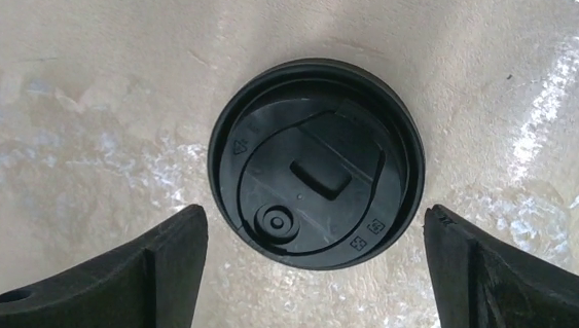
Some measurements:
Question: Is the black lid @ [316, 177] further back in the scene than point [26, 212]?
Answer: No

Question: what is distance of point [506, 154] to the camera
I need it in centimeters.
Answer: 18.0 cm or so.

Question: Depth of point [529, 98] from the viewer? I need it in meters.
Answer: Roughly 0.172 m.

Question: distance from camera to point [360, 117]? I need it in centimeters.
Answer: 16.6 cm or so.

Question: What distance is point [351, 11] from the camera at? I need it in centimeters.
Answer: Approximately 17.5 cm.

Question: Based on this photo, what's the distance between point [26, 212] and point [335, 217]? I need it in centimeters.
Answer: ~16.1 cm

